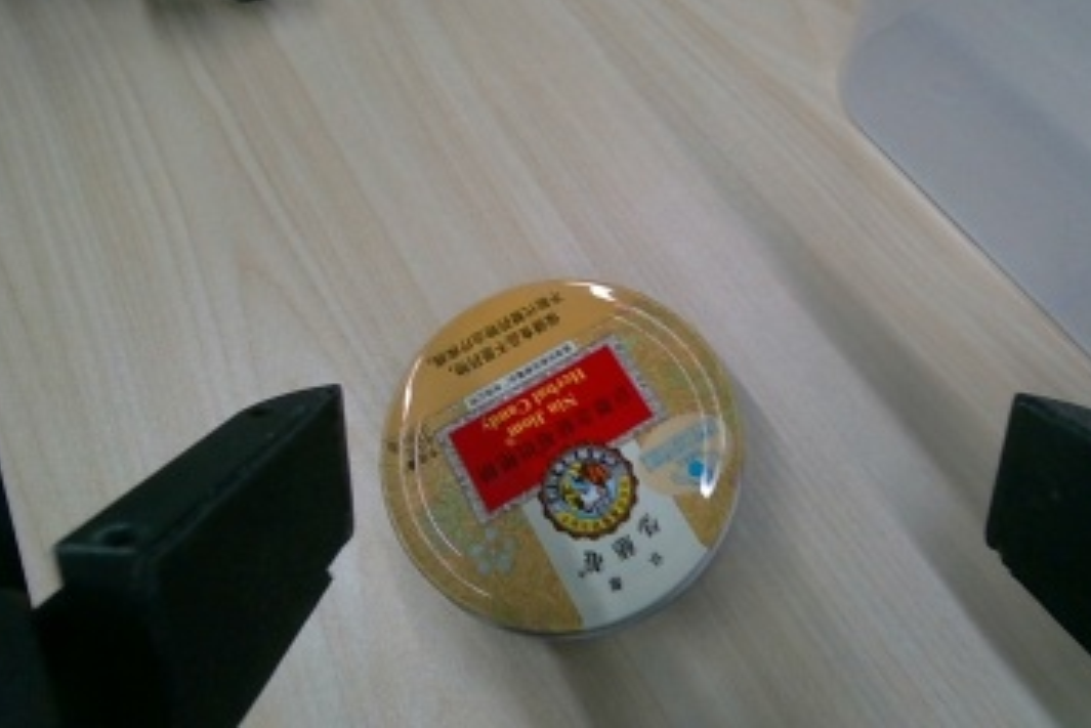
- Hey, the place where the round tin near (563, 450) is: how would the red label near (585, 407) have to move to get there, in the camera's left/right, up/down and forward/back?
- left: 0.4 cm, down: 0.8 cm, back: 0.3 cm
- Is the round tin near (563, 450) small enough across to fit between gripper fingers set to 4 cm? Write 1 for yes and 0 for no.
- 0
